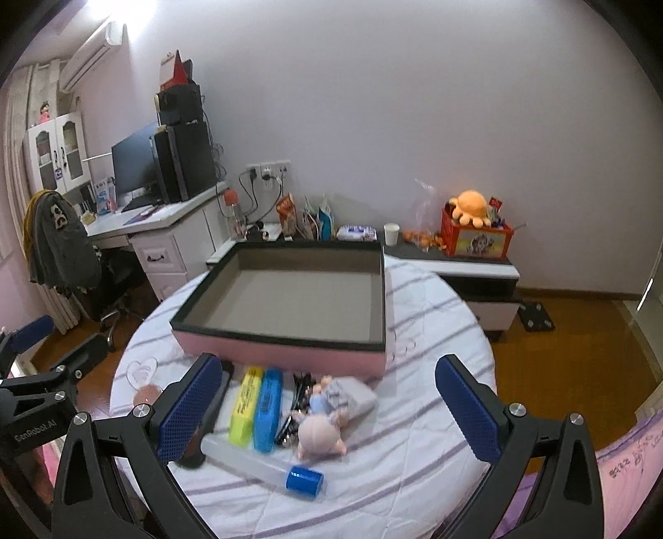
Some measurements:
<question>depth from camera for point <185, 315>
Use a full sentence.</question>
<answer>The camera sees point <185, 315> at a depth of 32.5 centimetres.</answer>
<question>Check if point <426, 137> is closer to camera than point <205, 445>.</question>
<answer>Nope</answer>
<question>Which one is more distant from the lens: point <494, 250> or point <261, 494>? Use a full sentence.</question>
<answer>Of point <494, 250> and point <261, 494>, the one sitting further away is point <494, 250>.</answer>
